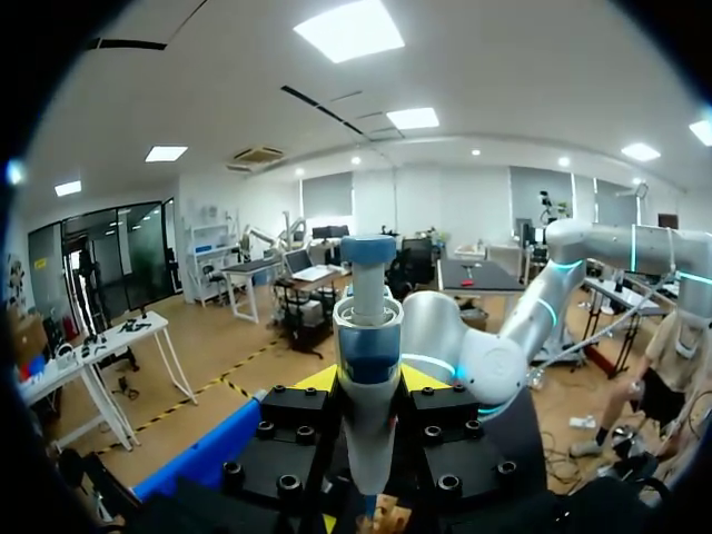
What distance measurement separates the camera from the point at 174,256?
432.8 cm

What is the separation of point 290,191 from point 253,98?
4537mm

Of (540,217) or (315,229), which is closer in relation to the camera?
(540,217)

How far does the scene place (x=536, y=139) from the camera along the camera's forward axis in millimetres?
2459

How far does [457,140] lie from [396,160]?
1.721 meters

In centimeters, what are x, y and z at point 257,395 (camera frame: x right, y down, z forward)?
(-16.6, 17.8, 29.8)

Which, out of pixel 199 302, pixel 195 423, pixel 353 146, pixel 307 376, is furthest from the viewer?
pixel 199 302

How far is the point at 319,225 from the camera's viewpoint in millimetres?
6067

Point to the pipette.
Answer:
(367,367)

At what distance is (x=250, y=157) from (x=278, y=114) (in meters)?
1.597

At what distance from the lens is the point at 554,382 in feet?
4.556

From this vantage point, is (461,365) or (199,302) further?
(199,302)

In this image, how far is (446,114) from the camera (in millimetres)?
2316

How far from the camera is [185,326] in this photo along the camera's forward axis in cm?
277.7

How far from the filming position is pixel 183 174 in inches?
127.99

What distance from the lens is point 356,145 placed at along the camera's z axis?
355.4 centimetres

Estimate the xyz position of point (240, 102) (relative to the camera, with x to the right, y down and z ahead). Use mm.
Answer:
(-1283, -1779, 1644)

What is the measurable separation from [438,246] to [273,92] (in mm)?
3341
